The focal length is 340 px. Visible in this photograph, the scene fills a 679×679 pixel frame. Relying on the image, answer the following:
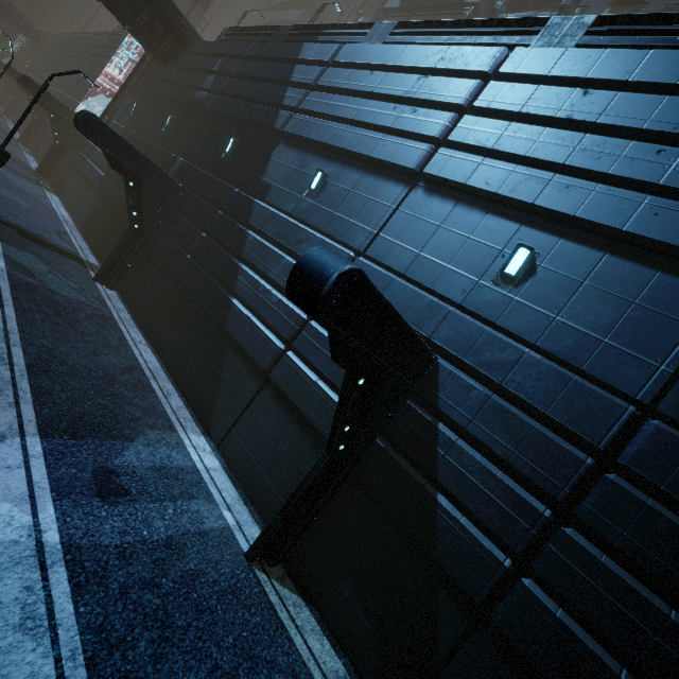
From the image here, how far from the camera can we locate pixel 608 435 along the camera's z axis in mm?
4777

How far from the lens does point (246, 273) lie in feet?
32.1

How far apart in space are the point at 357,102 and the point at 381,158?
8.77 ft

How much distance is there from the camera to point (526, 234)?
255 inches

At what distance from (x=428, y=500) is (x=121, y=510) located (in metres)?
4.86

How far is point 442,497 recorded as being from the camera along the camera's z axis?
220 inches

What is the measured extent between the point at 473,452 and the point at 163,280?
1157 cm

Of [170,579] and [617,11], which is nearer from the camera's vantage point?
[170,579]

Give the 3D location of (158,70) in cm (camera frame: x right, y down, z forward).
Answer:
(-1051, -1562, 1972)

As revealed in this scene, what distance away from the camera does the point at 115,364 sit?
28.9 ft

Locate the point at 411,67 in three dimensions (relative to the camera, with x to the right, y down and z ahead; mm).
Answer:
(1968, -7477, 9328)

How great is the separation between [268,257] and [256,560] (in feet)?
23.6

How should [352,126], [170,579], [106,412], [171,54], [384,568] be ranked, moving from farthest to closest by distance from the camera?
[171,54]
[352,126]
[106,412]
[384,568]
[170,579]

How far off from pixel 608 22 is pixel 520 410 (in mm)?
8894

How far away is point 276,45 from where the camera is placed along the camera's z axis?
535 inches

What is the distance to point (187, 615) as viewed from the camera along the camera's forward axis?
455 cm

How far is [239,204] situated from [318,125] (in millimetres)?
3481

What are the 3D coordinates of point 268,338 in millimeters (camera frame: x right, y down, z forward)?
(-1771, -13, 8523)

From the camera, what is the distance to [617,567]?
4.36m

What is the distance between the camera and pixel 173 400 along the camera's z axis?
916 centimetres

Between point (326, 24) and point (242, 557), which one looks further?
point (326, 24)

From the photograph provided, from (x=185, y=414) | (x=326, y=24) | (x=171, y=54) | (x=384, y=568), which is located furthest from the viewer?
(x=171, y=54)

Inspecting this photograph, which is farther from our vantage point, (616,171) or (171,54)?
(171,54)
